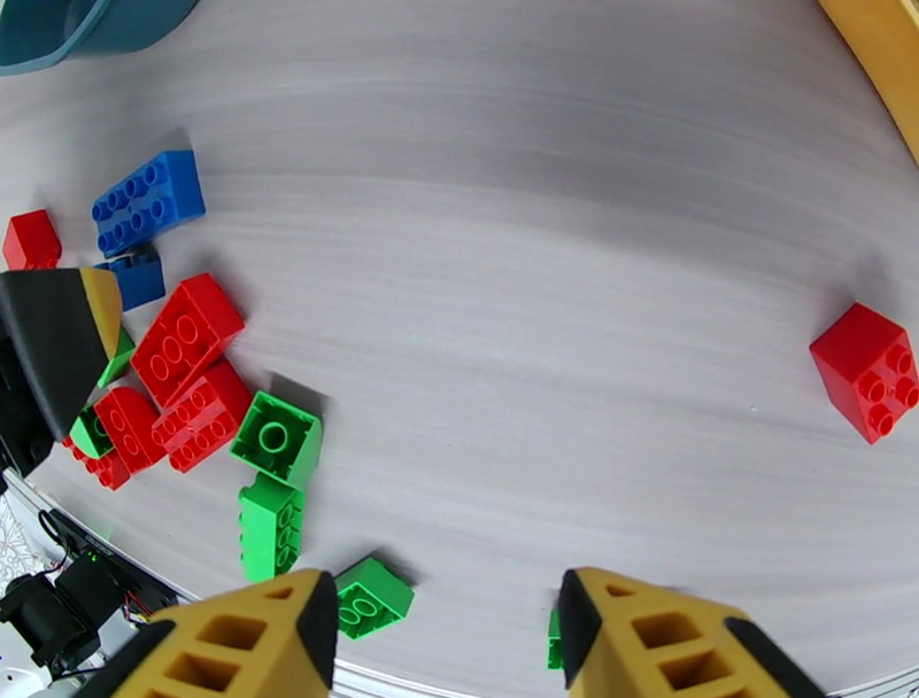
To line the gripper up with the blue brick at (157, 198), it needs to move 12.8 centimetres to the left.
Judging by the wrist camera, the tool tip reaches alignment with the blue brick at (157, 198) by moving up.
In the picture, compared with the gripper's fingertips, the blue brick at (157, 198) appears higher.
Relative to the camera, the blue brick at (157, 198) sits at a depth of 16.5 centimetres.
